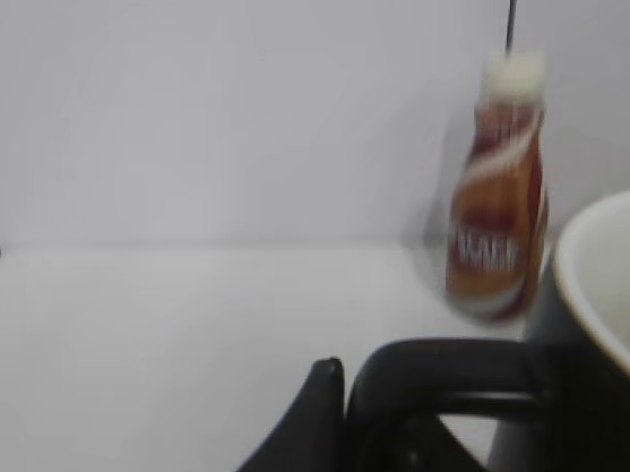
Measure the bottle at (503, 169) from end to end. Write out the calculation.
True size ≈ 15.3 cm
Edges: (488, 319), (515, 53)
Size in pixels = √((515 - 488)² + (319 - 53)²) = 267 px
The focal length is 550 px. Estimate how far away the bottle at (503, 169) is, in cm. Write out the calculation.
Depth = focal length · true size / size in pixels = 550 · 15.3 / 267 = 31.5 cm
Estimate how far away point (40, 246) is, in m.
0.45
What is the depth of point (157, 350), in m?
0.34
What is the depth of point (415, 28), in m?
0.36
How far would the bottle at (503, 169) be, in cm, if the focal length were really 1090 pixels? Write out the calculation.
Depth = focal length · true size / size in pixels = 1090 · 15.3 / 267 = 62.5 cm
